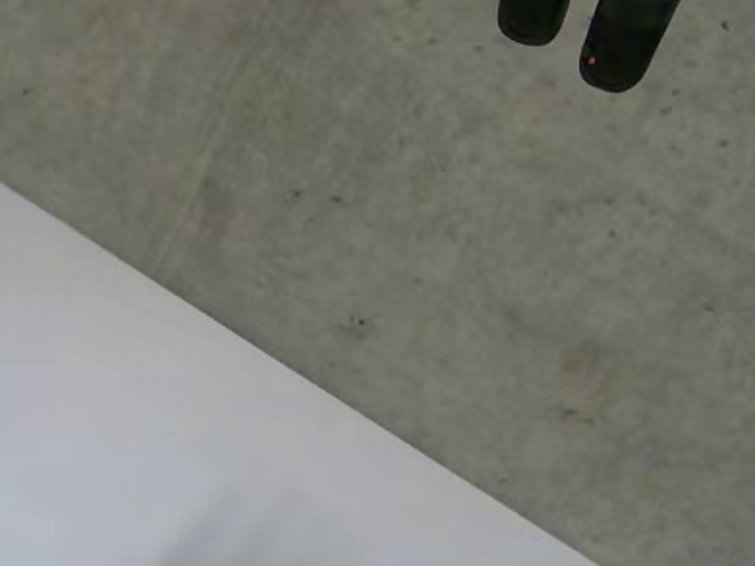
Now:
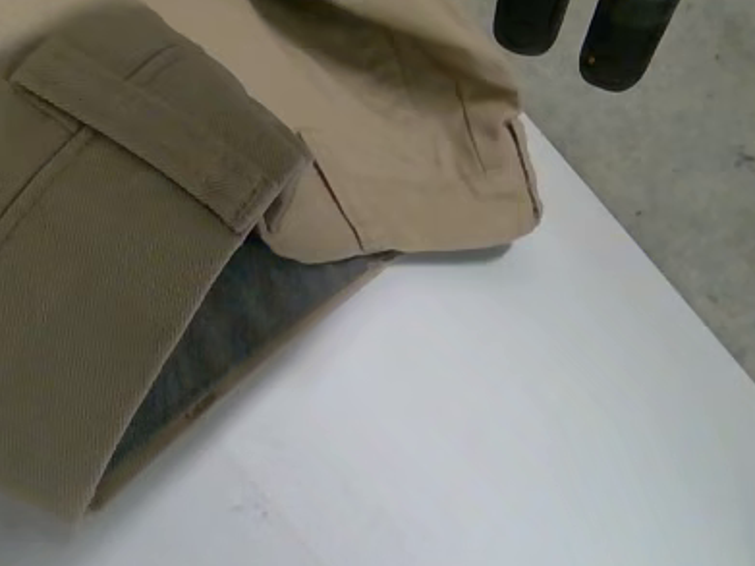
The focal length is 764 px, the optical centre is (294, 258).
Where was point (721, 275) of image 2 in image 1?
[593, 516]
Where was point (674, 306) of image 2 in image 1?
[560, 565]
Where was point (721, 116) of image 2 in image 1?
[533, 384]
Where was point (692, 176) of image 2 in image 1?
[532, 438]
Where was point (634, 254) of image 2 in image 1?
[509, 525]
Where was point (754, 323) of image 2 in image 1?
[639, 551]
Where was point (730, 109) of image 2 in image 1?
[538, 376]
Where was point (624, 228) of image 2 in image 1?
[495, 499]
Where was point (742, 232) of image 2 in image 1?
[593, 475]
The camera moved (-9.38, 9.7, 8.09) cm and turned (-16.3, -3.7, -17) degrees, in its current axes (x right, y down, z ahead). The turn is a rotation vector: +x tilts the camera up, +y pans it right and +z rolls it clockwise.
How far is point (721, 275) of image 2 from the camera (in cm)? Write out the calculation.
Same point in image 1: (593, 516)
Lens distortion: small
With the camera's turn undone = (593, 516) rotated by (16.3, 3.7, 17) degrees = (574, 374)
Parallax in x = 574 − 721 = -147 px
Pixels from centre = 574 − 294 = 280 px
Depth = (focal length × move right − pixels from centre × move ahead) ÷ parallax = (764 × (-9.38) − 280 × 8.09) ÷ (-147) = (-7166.32 − 2265.2) ÷ (-147) = -9431.52 ÷ (-147) = 64.2 cm
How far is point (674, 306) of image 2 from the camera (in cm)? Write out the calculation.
Same point in image 1: (560, 565)
Lens distortion: small
With the camera's turn undone = (560, 565) rotated by (16.3, 3.7, 17) degrees = (527, 405)
Parallax in x = 527 − 674 = -147 px
Pixels from centre = 527 − 294 = 233 px
Depth = (focal length × move right − pixels from centre × move ahead) ÷ parallax = (764 × (-9.38) − 233 × 8.09) ÷ (-147) = (-7166.32 − 1884.97) ÷ (-147) = -9051.29 ÷ (-147) = 61.6 cm
